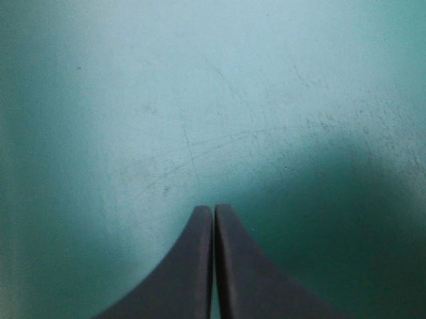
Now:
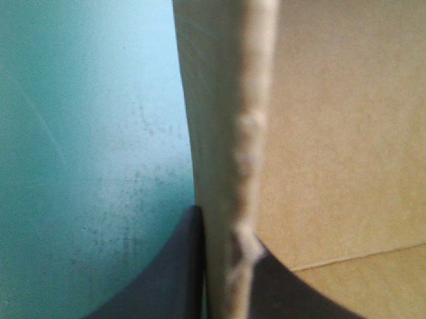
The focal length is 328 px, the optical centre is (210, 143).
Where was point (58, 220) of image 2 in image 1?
[270, 165]
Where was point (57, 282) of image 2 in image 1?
[285, 210]
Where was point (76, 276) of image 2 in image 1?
[296, 204]
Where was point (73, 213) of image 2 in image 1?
[278, 158]
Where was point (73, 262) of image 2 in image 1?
[291, 194]
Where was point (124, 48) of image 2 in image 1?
[270, 17]
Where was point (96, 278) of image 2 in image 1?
[310, 204]
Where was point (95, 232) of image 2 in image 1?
[298, 171]
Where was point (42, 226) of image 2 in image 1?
[261, 170]
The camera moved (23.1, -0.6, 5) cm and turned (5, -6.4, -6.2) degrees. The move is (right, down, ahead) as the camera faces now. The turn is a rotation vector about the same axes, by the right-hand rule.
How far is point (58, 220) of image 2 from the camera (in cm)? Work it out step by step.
Match in image 1: (270, 165)
Lens distortion: small
Without the rotation = (270, 165) rotated by (-5, 6.4, 6.2) degrees = (305, 204)
Parallax in x = 305 - 58 = 247 px
Pixels from centre = 305 - 210 = 95 px
Depth = (focal length * move right - pixels from centre * move ahead) / parallax = (328 * 23.1 - 95 * 5) / 247 = (7576.8 - 475) / 247 = 7101.8 / 247 = 28.8 cm
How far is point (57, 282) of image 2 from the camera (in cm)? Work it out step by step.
Match in image 1: (285, 210)
Lens distortion: small
Without the rotation = (285, 210) rotated by (-5, 6.4, 6.2) degrees = (317, 253)
Parallax in x = 317 - 57 = 260 px
Pixels from centre = 317 - 210 = 107 px
Depth = (focal length * move right - pixels from centre * move ahead) / parallax = (328 * 23.1 - 107 * 5) / 260 = (7576.8 - 535) / 260 = 7041.8 / 260 = 27.1 cm
